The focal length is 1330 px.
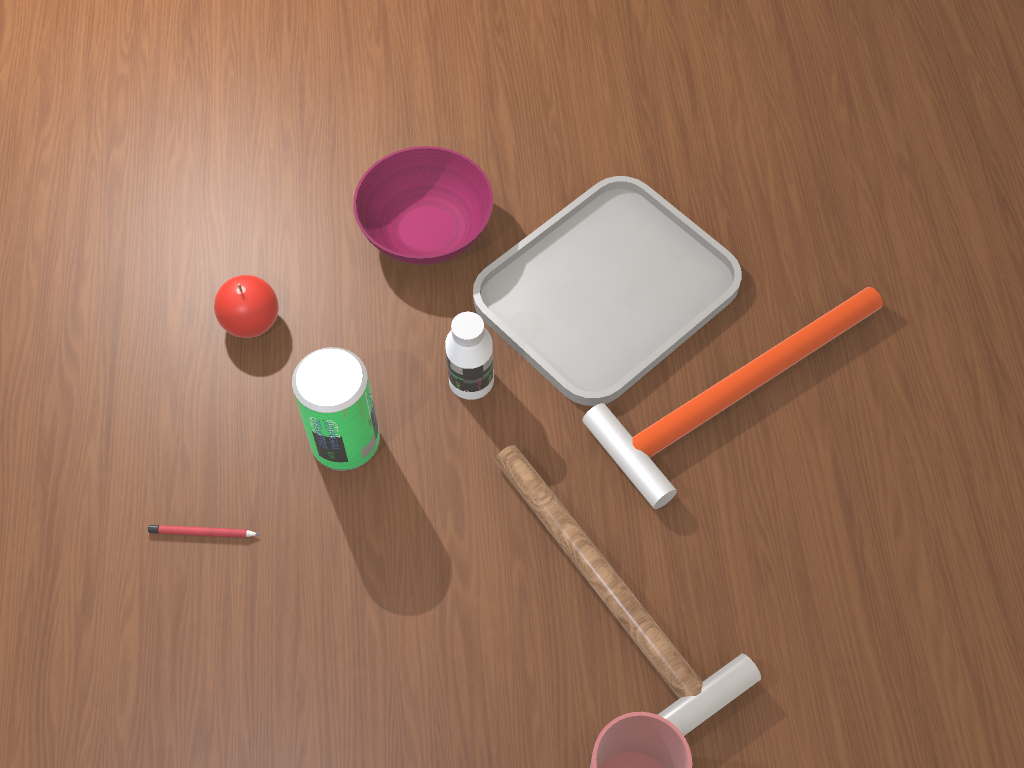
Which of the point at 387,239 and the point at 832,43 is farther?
the point at 832,43

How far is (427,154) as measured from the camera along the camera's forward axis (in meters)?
1.38

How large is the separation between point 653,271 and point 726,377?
14.9cm

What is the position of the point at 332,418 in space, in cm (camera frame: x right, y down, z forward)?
(-15.6, 3.0, 115.3)

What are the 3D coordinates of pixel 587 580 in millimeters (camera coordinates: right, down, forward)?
(67, 174, 1176)

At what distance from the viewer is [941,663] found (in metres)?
1.15

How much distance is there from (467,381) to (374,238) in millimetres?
199

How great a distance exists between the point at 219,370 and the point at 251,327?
0.06 metres

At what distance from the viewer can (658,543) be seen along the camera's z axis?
1.21 m

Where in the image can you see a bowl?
[423,204]

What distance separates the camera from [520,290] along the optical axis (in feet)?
4.40

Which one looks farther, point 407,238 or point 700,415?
point 407,238

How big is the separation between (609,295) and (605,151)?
189 millimetres

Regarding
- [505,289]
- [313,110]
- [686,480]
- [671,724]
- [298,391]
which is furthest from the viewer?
[313,110]

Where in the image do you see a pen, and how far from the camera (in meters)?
(200, 531), 1.209 meters

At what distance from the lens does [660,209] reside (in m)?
1.39

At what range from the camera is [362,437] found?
3.951 feet

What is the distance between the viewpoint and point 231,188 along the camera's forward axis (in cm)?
141.4

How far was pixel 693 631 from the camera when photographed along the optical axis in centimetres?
116.6
